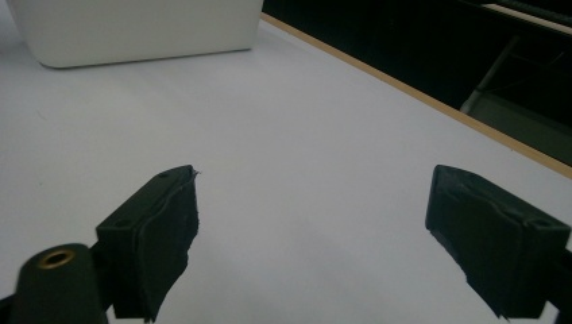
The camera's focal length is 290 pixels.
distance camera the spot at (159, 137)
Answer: 24.9 centimeters.
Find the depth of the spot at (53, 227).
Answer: 16.8 centimeters.
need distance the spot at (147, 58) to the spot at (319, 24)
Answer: 141.0 centimeters.
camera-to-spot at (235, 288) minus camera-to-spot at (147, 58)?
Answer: -17.9 centimeters.
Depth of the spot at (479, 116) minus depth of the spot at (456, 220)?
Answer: 146.9 centimeters.
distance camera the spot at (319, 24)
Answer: 156.7 centimeters.
